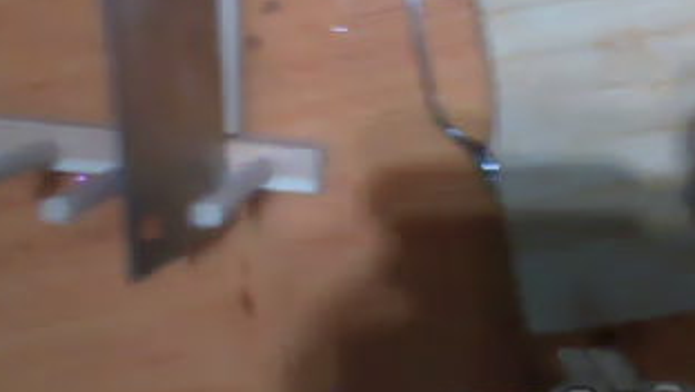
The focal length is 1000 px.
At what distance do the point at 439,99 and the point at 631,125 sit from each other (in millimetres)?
77

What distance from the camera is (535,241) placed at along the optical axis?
403mm

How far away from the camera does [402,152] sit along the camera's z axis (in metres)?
0.413

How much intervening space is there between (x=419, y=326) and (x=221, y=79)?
5.21 inches

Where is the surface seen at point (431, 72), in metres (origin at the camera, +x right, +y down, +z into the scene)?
(0.034, -0.050, 0.405)

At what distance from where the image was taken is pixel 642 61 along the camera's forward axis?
37.9 cm

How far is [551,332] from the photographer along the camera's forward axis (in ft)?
1.349

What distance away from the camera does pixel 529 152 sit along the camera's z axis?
1.298 ft

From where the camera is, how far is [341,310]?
1.411 ft

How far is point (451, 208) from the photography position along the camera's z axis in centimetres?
41.5

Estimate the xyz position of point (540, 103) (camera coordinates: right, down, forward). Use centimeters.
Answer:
(7.6, -3.6, 39.0)

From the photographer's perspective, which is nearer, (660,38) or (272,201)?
(660,38)

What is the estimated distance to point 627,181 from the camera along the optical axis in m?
0.391

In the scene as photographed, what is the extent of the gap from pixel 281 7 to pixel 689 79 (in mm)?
164

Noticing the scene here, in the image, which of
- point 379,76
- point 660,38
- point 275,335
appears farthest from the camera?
point 275,335

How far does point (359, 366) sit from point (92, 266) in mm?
121

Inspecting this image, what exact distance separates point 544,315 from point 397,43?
4.96 inches

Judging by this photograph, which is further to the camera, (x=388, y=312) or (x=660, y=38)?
(x=388, y=312)

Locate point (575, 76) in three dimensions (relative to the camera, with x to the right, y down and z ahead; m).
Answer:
(0.089, -0.046, 0.385)

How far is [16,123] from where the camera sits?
41.7 cm

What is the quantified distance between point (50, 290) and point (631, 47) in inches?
10.34

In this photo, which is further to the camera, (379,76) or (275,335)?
(275,335)

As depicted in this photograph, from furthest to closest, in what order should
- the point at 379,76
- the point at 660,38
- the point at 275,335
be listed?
the point at 275,335 → the point at 379,76 → the point at 660,38
